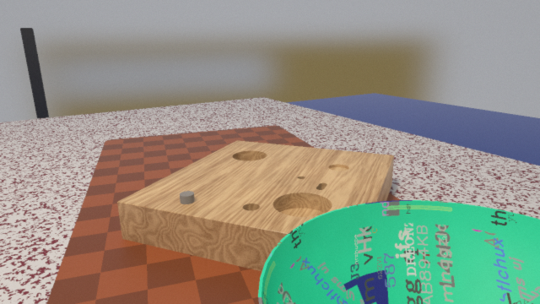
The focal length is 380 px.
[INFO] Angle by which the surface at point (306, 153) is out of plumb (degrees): 90
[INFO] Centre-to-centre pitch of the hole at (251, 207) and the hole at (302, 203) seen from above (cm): 4.0
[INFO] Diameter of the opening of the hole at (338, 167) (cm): 2.0
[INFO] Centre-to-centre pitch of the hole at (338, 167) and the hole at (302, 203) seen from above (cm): 9.7
